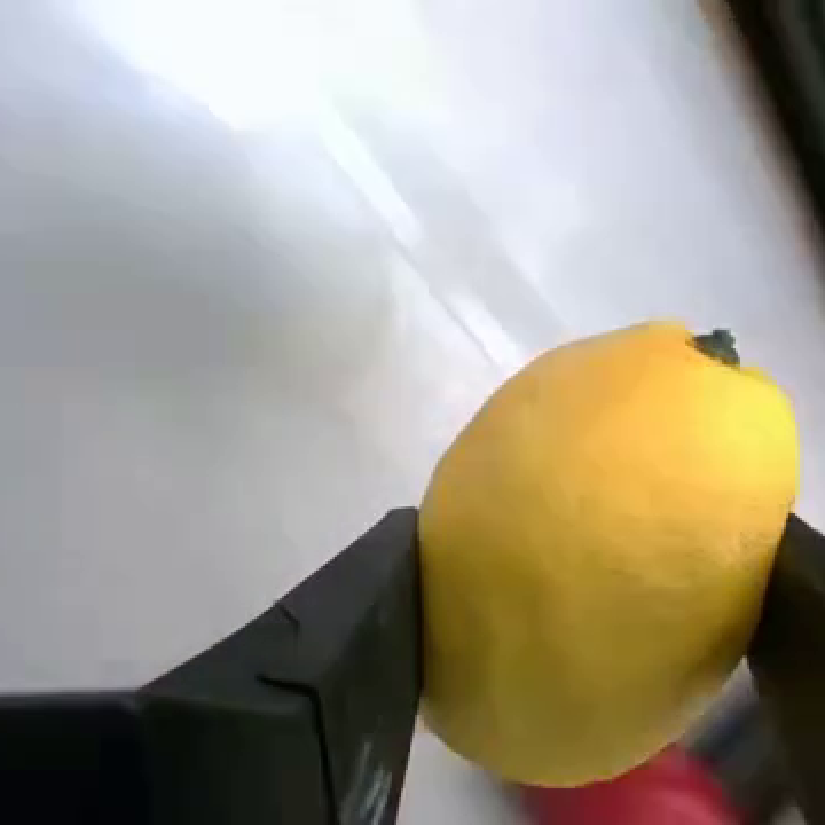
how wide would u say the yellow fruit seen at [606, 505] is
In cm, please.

4.2 centimetres

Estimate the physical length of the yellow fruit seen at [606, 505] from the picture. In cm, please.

6.0 centimetres

